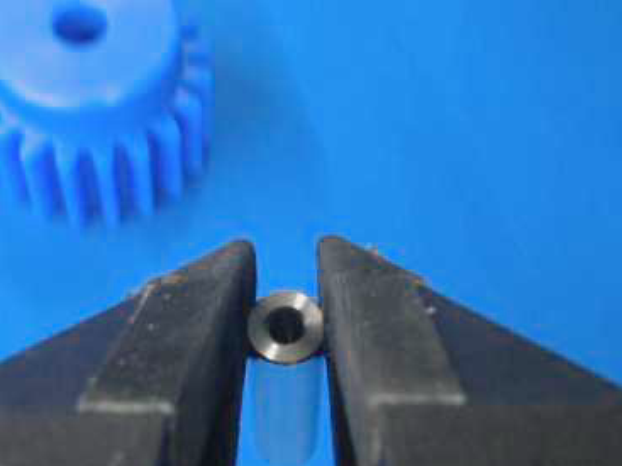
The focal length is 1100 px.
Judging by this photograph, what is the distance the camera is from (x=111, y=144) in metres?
0.272

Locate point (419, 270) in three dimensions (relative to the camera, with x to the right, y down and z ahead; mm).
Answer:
(29, 10, 293)

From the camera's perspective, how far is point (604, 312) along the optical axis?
29.1 cm

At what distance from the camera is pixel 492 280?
293 mm

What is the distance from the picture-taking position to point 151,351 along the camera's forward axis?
10.2 cm

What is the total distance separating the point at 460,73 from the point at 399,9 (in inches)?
1.15

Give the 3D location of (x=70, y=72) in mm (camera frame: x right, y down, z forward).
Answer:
(-58, -39, 264)

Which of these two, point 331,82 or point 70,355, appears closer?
point 70,355

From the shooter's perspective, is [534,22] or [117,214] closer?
[117,214]

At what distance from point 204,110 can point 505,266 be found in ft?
0.296

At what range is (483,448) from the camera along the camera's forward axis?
81 millimetres

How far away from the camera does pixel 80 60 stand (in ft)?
0.872

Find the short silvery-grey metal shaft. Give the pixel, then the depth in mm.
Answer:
(285, 329), 159 mm

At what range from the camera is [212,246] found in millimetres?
291

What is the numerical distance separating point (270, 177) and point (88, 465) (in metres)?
0.228

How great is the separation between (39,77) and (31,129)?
0.051 feet

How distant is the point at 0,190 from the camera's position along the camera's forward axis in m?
0.293

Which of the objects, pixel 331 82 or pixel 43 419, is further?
pixel 331 82
